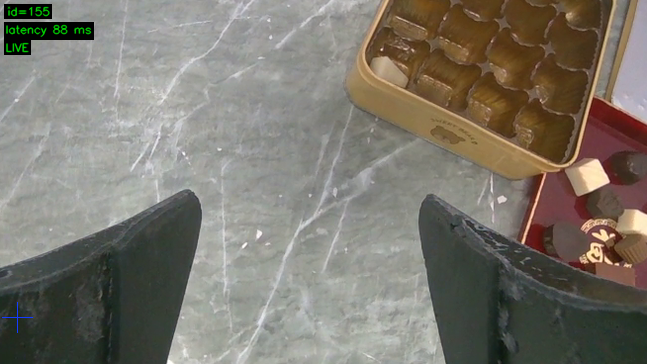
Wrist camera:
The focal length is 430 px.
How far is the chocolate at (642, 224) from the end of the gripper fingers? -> About 35.2 centimeters straight-line.
